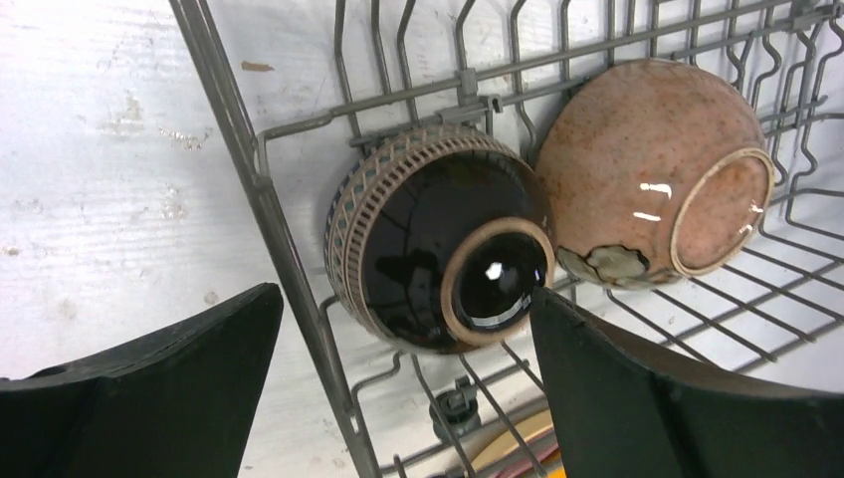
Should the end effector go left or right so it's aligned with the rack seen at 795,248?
Confirmed: right.
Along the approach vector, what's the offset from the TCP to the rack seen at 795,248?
It's 153 mm.
